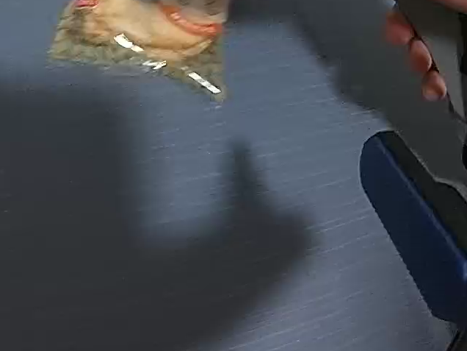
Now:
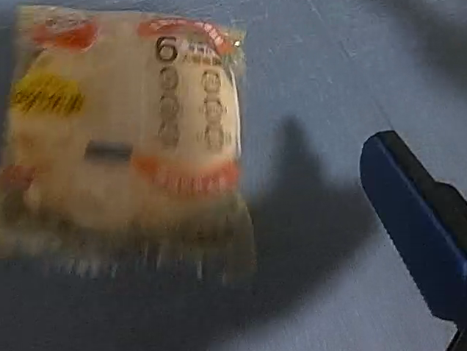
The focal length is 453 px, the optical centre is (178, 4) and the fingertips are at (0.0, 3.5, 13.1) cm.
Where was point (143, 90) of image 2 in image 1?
out of view
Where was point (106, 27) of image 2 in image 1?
out of view
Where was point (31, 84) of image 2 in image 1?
out of view
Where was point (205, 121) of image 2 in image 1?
[207, 0]
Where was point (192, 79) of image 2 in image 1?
out of view
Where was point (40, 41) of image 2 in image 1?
out of view
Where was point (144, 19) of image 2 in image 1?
out of view
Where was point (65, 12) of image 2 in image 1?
out of view
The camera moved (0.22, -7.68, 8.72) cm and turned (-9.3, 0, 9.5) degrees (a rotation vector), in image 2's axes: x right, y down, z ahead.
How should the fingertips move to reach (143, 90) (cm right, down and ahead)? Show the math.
Match in image 1: out of view, so can't triangulate
Depth by eye ≈ 14.0 cm
Right of the camera = (x − centre x) × depth / focal length = (143 − 178) × 14.0 / 453 = -1.1 cm
Down from the camera = (y − centre y) × depth / focal length = (90 − 4) × 14.0 / 453 = 2.7 cm
From the fingertips = (right, down, depth) − fingertips = (-1.1, 2.7, 14.0) − (0.0, 3.5, 13.1) = (-1.1, -0.8, 0.9) cm
Between the fingers? maybe
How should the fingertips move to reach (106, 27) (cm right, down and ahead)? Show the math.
Match in image 1: out of view, so can't triangulate
Depth by eye ≈ 15.4 cm
Right of the camera = (x − centre x) × depth / focal length = (106 − 178) × 15.4 / 453 = -2.4 cm
Down from the camera = (y − centre y) × depth / focal length = (27 − 4) × 15.4 / 453 = 0.8 cm
From the fingertips = (right, down, depth) − fingertips = (-2.4, 0.8, 15.4) − (0.0, 3.5, 13.1) = (-2.4, -2.7, 2.3) cm
Between the fingers? no
